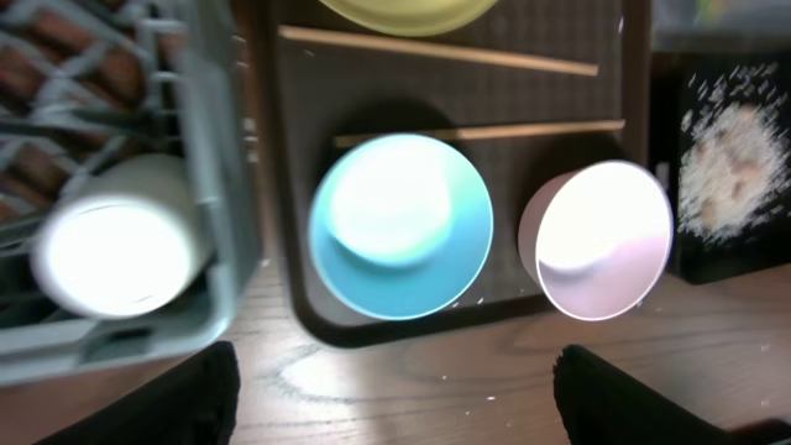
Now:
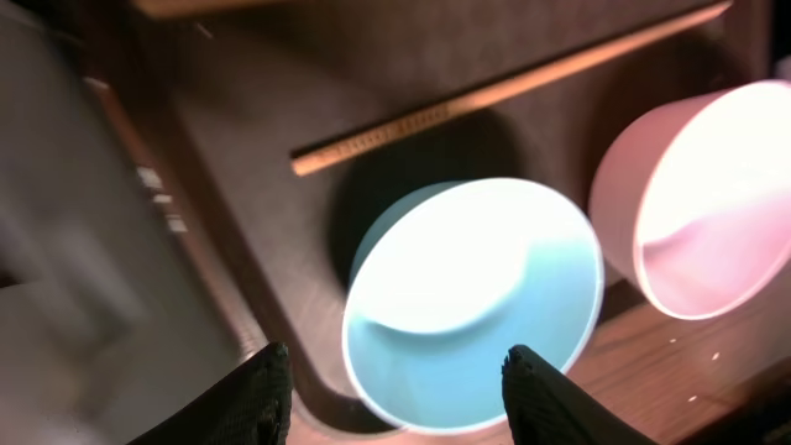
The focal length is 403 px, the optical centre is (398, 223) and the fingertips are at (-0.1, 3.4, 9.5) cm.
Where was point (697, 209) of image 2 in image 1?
[586, 251]
